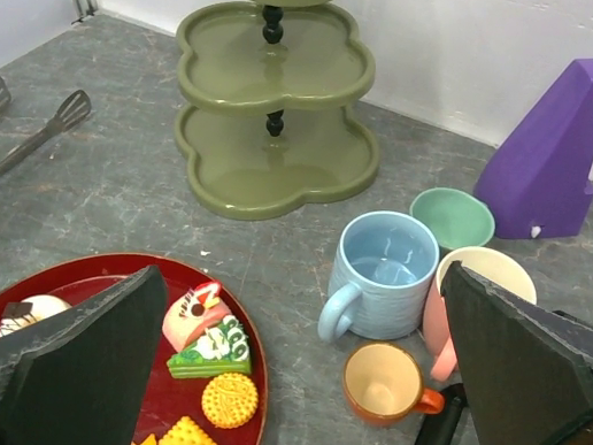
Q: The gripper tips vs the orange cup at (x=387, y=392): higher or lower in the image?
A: higher
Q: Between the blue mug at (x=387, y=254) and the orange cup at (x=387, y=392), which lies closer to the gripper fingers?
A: the orange cup
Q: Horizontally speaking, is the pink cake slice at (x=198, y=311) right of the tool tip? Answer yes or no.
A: no
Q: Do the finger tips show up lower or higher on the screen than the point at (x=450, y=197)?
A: lower
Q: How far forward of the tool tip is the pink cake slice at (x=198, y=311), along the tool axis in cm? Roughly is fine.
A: 13 centimeters
